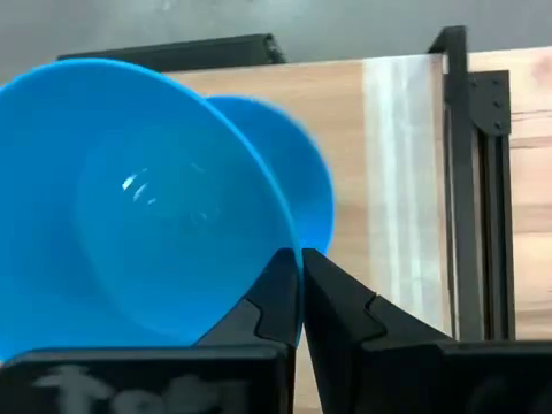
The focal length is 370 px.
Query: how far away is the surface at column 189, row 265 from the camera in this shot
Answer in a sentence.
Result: Relative to the camera, the surface at column 189, row 265 sits at a depth of 14.2 centimeters.
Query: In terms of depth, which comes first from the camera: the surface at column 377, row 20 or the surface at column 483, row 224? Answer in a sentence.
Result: Of the surface at column 377, row 20 and the surface at column 483, row 224, the lower depth value goes to the surface at column 483, row 224.
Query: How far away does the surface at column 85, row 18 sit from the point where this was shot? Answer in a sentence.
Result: The estimated depth of the surface at column 85, row 18 from the camera is 120.7 centimeters.
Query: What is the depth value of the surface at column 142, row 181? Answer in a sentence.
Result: Relative to the camera, the surface at column 142, row 181 sits at a depth of 13.7 centimeters.
